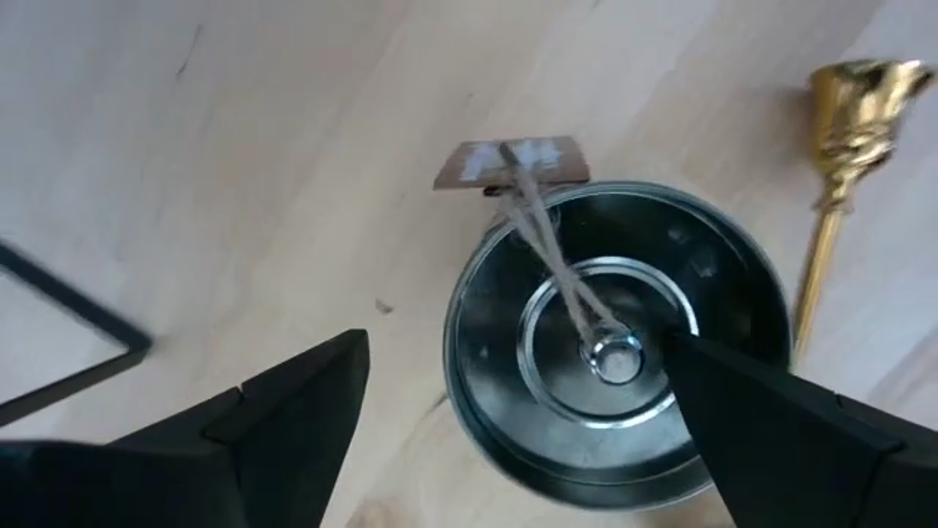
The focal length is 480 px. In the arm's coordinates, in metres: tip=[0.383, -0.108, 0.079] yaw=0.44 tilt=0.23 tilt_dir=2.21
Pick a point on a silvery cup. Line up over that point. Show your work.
Silvery cup: at (616, 345)
Going straight down, the gripper lands at: (515, 336)
Error right in the image ≈ 0.024 m
Error up in the image ≈ 0.001 m
Image right, in the arm's axes = (cos(yaw), sin(yaw)) = (cos(0.44), sin(0.44)) = (0.905, 0.426)
Image up, in the arm's axes = (-sin(yaw), cos(yaw)) = (-0.426, 0.905)
Move = error right × image right + error up × image up = 0.024 × (0.905, 0.426) + 0.001 × (-0.426, 0.905) = (0.021, 0.011) m
Target = tip + move = (0.383, -0.108) + (0.021, 0.011) = (0.404, -0.097) m
Distance to move = √(0.021² + 0.011²) = 0.024 m
Lined up before moving (within 0.02 m)? 0.024 ≥ 0.02, so no
